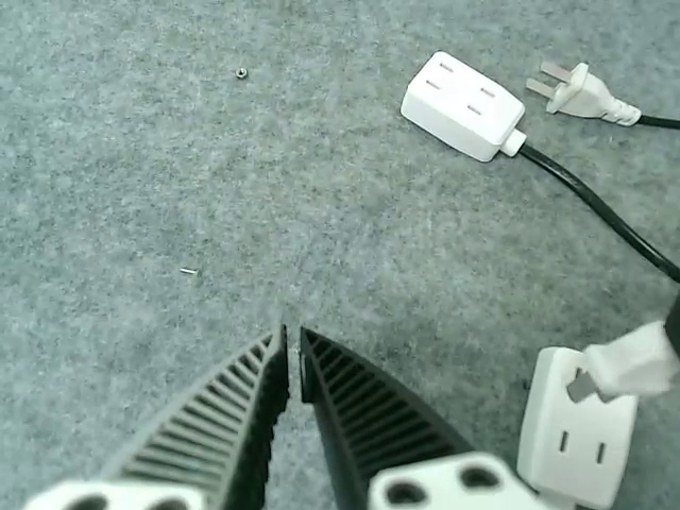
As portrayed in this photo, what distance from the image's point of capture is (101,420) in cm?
16.8

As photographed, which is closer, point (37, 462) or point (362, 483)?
point (362, 483)

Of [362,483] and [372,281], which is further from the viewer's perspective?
[372,281]

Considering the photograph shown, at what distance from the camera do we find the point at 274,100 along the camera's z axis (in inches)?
8.42

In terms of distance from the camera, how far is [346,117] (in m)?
0.210

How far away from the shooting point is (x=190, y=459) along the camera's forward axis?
81 mm

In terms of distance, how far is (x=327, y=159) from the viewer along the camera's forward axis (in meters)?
0.202

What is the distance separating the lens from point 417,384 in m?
0.171

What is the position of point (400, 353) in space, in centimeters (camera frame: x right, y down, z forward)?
(2.5, 3.7, 17.4)

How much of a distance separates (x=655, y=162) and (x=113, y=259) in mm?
223

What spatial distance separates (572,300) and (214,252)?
137 millimetres

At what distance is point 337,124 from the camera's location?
0.208m

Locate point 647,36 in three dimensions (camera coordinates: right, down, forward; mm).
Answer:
(146, -98, 222)

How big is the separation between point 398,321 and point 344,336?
21 millimetres

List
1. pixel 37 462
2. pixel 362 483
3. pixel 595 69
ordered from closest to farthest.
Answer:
pixel 362 483
pixel 37 462
pixel 595 69

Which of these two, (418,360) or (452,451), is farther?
(418,360)

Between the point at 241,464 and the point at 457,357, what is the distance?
111mm

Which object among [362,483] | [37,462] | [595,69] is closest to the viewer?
[362,483]

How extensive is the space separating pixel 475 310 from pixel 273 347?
0.312 ft

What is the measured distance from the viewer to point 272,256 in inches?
7.39

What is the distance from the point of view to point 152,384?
172 millimetres

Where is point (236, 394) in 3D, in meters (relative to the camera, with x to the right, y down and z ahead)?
(-0.019, 0.029, 0.096)
